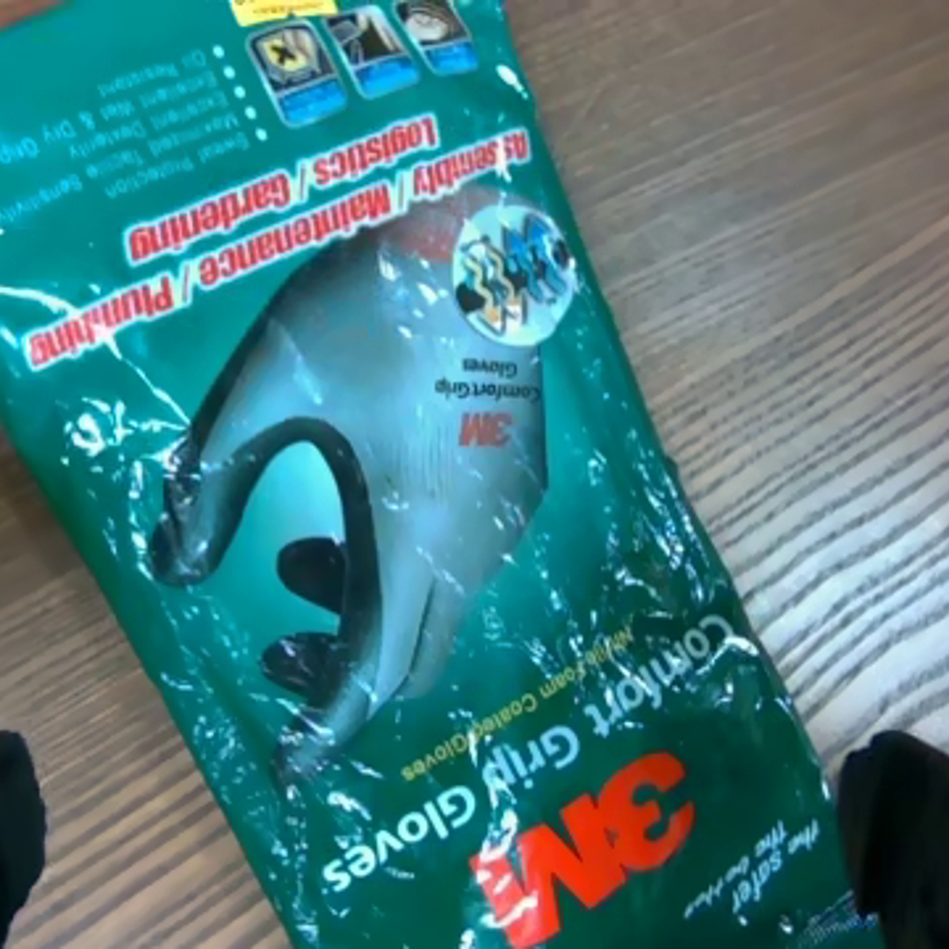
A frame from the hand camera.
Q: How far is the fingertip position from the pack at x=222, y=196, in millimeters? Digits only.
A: 120
